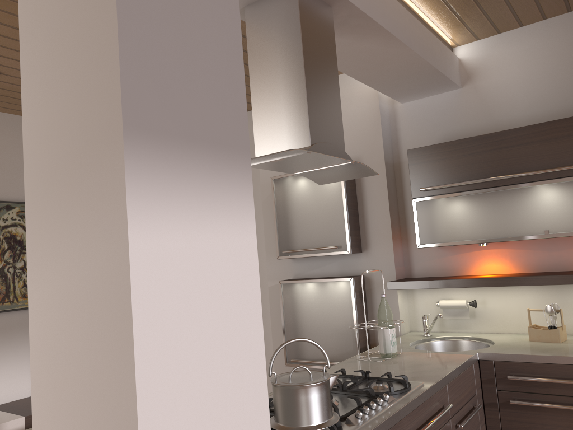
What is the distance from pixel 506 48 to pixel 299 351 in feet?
7.69

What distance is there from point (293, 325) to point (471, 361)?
4.46ft

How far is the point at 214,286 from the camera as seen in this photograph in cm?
116

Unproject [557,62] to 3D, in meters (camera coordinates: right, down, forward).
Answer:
(1.54, -0.86, 2.82)

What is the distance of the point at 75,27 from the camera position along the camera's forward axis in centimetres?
111

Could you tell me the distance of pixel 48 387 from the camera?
1140mm

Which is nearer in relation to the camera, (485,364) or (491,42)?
(485,364)

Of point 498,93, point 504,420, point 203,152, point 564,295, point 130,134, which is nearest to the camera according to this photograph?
point 130,134

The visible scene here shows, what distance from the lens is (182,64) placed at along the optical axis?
1.16 meters

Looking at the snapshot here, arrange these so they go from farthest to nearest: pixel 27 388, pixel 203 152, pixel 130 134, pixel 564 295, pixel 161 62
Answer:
pixel 27 388, pixel 564 295, pixel 203 152, pixel 161 62, pixel 130 134

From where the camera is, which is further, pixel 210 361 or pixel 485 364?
pixel 485 364

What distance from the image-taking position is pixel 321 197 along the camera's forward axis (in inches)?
132

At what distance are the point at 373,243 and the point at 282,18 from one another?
1842 millimetres

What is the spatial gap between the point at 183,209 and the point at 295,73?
862mm

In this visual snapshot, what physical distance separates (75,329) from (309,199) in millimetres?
2434

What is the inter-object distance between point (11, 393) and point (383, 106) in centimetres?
329

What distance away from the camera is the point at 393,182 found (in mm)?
3342

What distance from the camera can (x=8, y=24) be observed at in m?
2.44

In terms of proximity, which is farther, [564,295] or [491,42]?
[491,42]

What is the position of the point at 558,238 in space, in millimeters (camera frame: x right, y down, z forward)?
(1530, 131, 2795)

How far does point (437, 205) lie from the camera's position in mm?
2889

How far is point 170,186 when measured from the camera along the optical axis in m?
1.09

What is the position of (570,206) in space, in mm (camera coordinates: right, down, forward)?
(1428, -41, 2495)
